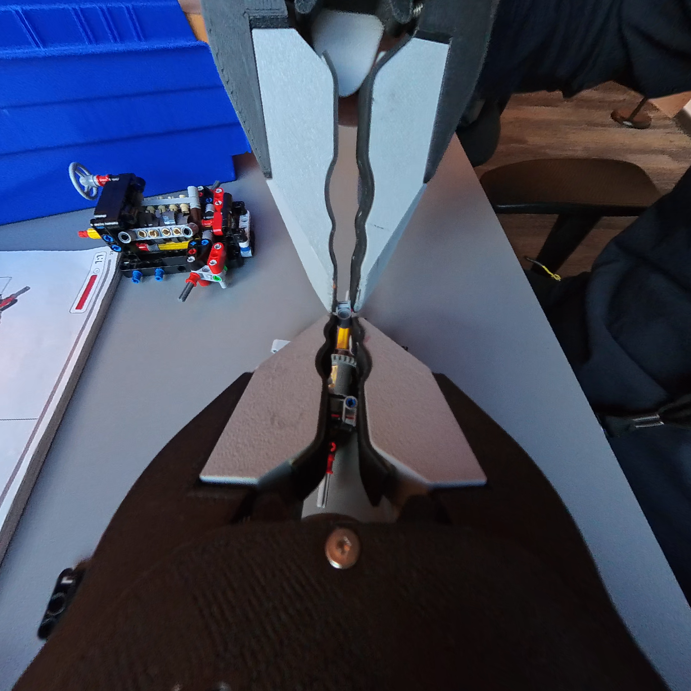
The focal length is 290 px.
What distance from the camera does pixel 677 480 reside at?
0.620 ft

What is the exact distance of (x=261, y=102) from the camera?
98 mm

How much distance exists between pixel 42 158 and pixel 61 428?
0.199 m

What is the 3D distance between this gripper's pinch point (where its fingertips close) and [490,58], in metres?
0.237

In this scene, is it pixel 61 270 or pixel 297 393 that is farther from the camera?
pixel 61 270

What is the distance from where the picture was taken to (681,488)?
0.188 metres

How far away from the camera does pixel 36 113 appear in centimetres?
19.1

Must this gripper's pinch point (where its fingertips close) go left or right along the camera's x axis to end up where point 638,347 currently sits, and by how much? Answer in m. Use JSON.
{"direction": "right", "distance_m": 0.222}

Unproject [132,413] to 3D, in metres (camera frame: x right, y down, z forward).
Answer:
(-0.127, 0.040, 0.173)

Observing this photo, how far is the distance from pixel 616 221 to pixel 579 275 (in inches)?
64.46

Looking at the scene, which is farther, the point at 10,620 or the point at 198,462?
the point at 10,620

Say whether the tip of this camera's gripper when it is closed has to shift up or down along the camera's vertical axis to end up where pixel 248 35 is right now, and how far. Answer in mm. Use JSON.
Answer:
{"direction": "up", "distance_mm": 81}

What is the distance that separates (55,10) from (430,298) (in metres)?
0.447

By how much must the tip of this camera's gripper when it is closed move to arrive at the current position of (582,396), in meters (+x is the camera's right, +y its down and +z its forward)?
(0.161, 0.050, 0.045)

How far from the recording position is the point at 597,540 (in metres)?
0.156

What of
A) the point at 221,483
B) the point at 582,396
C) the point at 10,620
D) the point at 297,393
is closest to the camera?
the point at 221,483

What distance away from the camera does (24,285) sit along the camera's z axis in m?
0.206

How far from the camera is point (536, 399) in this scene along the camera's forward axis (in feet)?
0.638

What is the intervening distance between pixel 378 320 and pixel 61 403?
204 mm

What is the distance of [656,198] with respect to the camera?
0.368 metres

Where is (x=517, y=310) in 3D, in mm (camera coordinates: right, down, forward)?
(137, -28, 231)

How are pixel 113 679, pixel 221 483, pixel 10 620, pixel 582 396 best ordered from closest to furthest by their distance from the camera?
1. pixel 113 679
2. pixel 221 483
3. pixel 10 620
4. pixel 582 396

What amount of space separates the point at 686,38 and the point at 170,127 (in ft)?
1.276

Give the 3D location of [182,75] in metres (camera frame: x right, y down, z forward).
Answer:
(-0.115, -0.190, 0.204)

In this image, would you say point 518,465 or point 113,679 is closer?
point 113,679

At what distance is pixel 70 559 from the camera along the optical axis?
138 millimetres

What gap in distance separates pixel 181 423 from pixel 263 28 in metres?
0.181
